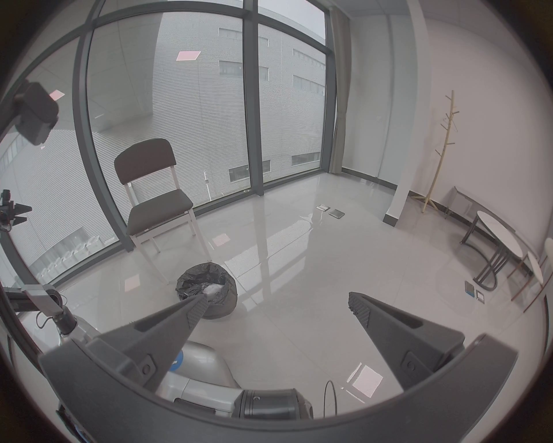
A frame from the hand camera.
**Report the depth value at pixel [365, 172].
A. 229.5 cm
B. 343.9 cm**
A.

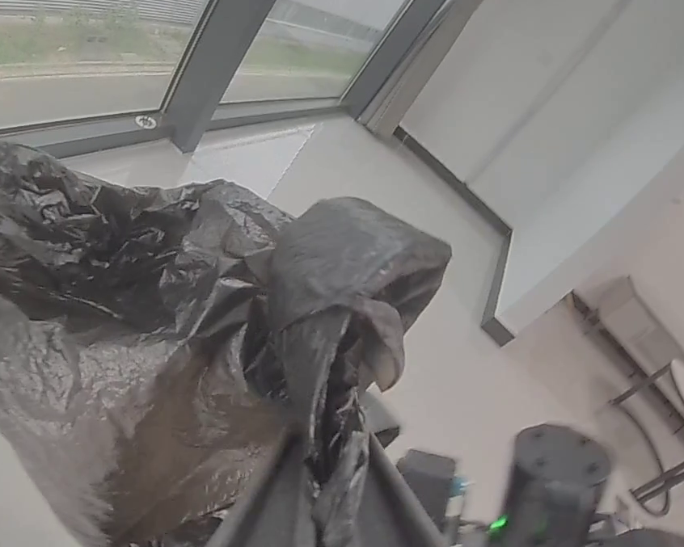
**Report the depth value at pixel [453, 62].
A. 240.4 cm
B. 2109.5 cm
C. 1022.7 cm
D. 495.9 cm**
A.

